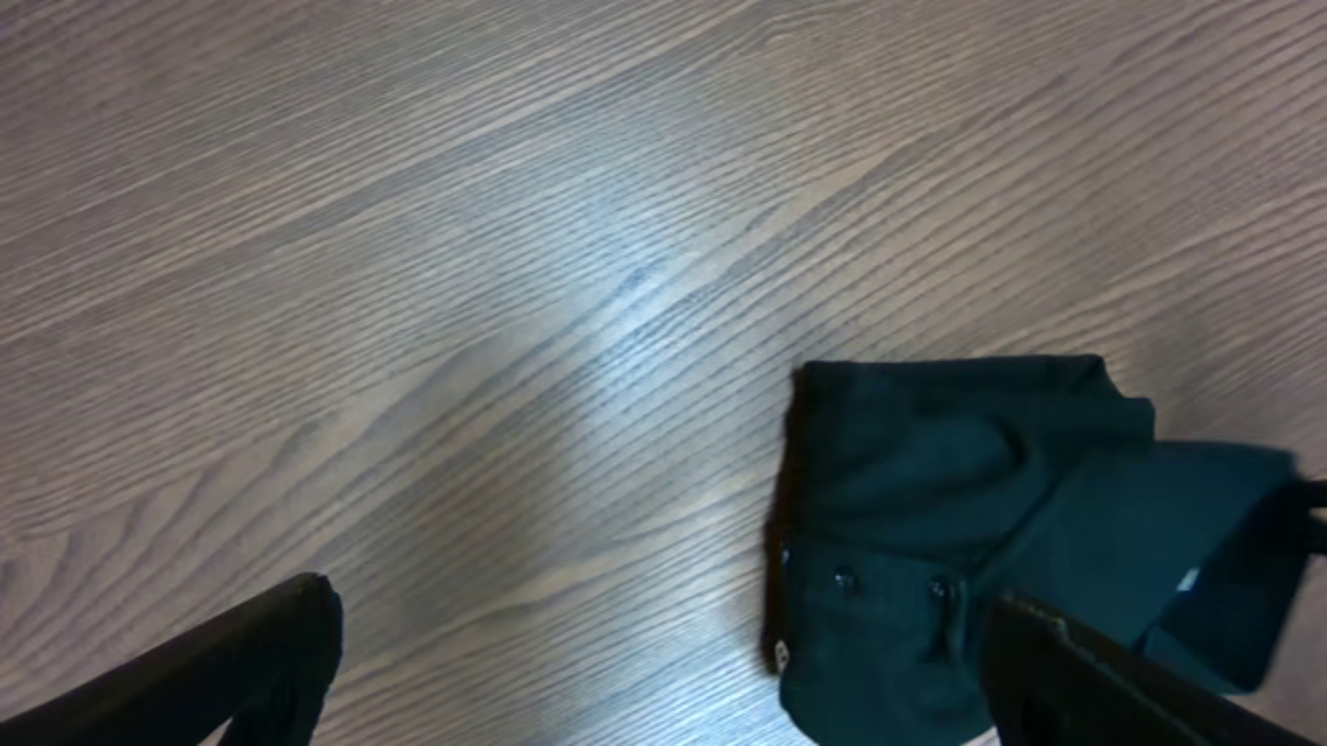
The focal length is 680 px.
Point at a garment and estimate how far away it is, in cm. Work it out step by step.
Location: (987, 483)
Edge pixels: (784, 553), (1221, 546)
Span in pixels = sqrt((1221 - 784)^2 + (553 - 546)^2) = 437 px
Physical span: about 18.7 cm
Distance = focal length * physical span / span in pixels = 680 * 18.7 / 437 = 29.1 cm
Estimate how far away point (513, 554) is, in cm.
34.0
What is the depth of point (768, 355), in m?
0.358
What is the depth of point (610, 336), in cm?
34.6
